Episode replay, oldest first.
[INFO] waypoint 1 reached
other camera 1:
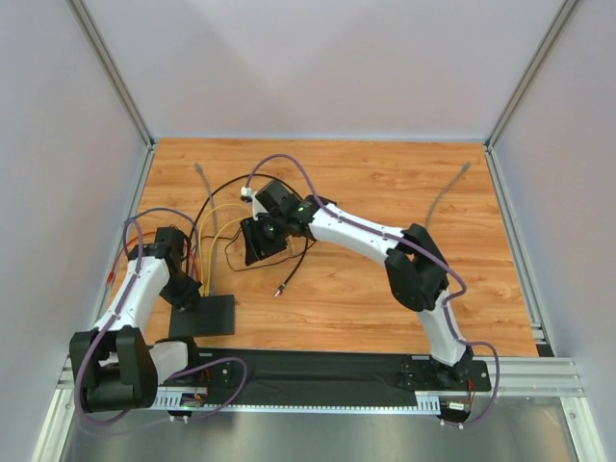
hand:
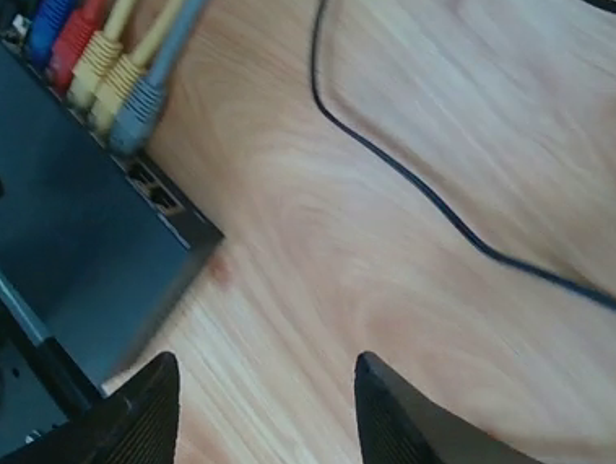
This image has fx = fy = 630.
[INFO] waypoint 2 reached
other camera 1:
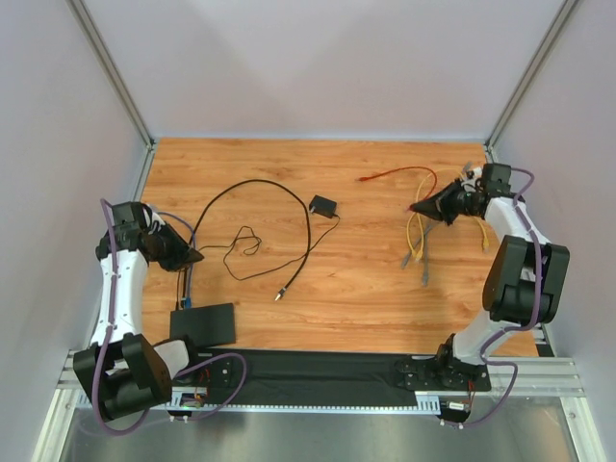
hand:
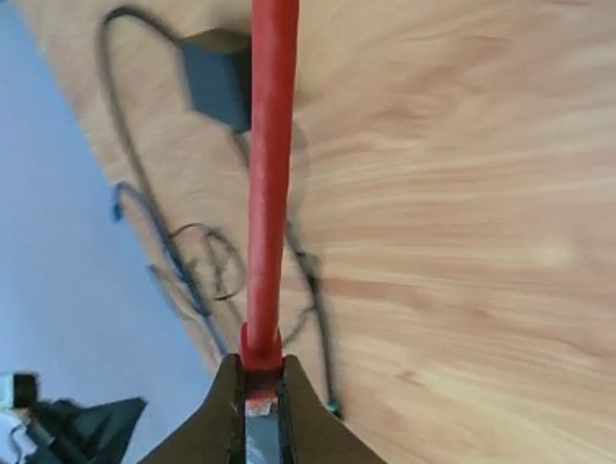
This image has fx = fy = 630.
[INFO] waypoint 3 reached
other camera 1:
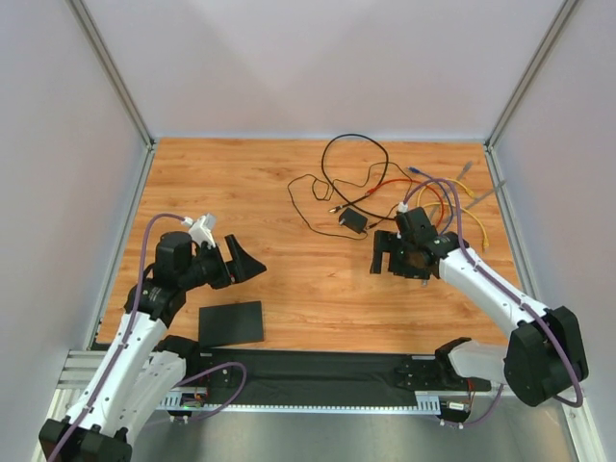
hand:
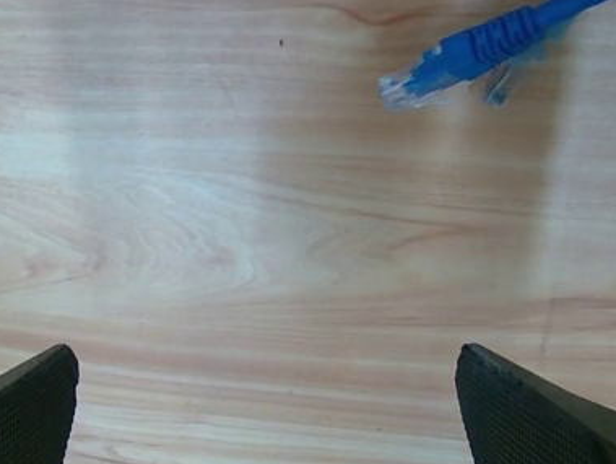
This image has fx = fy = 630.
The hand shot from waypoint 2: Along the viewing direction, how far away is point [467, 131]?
about 10.3 inches
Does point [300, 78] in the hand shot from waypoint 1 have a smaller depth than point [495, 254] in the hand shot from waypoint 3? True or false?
false
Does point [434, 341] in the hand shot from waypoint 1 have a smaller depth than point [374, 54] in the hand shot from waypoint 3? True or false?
false
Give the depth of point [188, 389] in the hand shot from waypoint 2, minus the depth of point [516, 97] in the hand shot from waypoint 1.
31.2 inches
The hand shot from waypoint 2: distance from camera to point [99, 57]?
about 25.1 inches
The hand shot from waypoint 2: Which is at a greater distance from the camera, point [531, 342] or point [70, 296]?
point [70, 296]
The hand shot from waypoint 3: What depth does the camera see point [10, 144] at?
about 8.4 inches
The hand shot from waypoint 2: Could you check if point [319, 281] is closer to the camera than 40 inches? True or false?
true
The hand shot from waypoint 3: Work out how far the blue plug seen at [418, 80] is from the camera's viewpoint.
about 6.9 inches
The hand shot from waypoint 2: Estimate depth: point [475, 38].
about 9.3 inches
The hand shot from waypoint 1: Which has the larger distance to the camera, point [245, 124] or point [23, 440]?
point [23, 440]
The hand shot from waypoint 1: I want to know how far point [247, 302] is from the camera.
about 10.6 inches
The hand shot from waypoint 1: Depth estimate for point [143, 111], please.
about 10.0 inches
